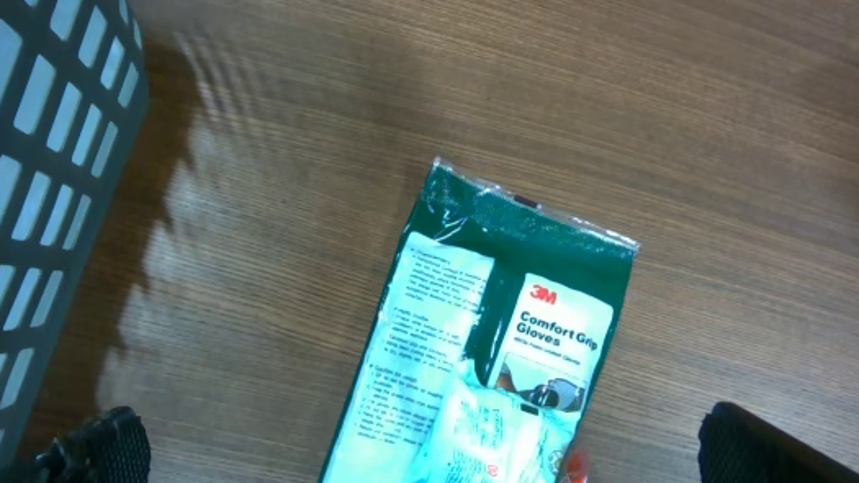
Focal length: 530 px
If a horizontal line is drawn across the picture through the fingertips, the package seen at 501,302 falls above it.
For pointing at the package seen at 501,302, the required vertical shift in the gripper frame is down.
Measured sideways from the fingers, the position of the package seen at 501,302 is 4 centimetres right.
